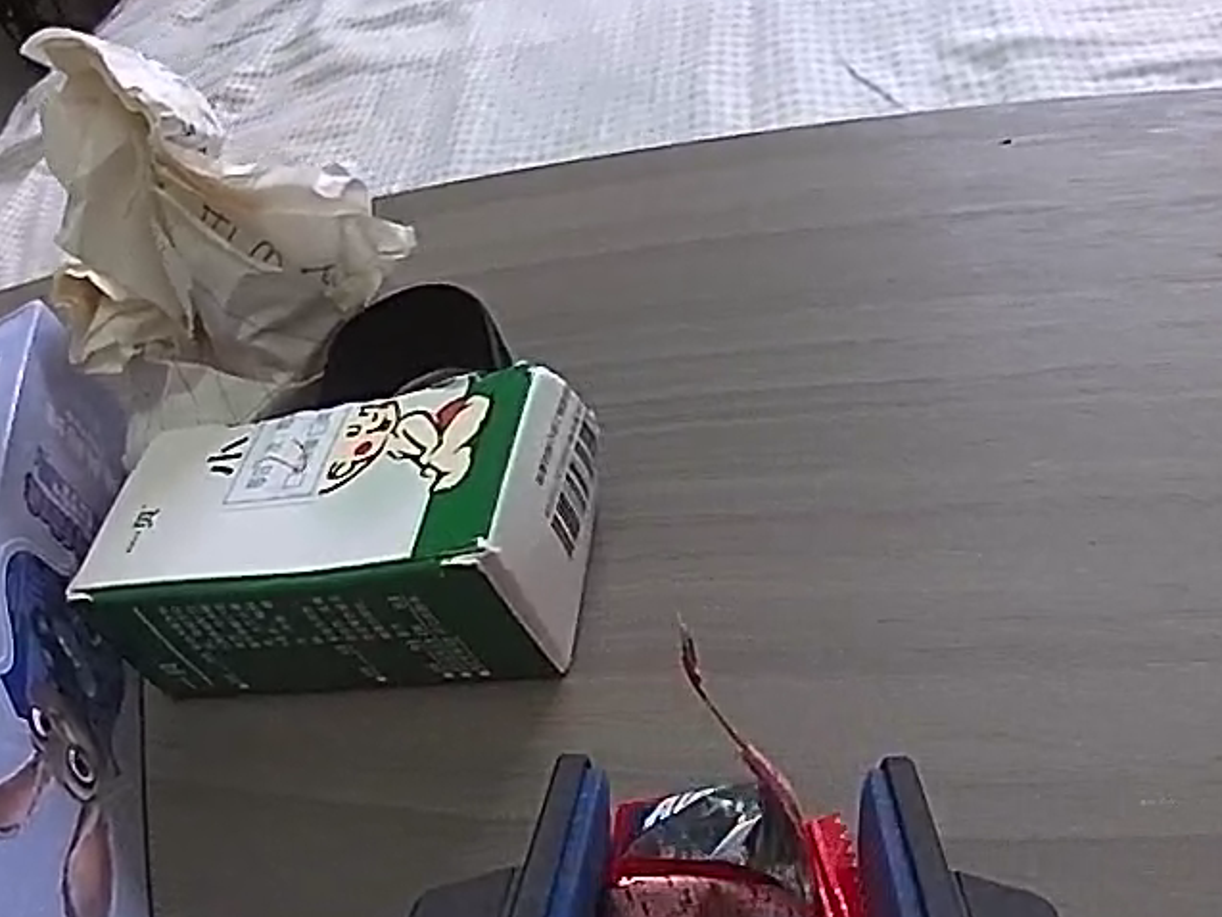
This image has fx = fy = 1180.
Would cropping away the right half of the photo leave the green-and-white carton at [407, 540] in it?
yes
If the image is split into two equal columns numbered 0 and 1 from the left, which holds the green-and-white carton at [407, 540], column 1 or column 0?
column 0
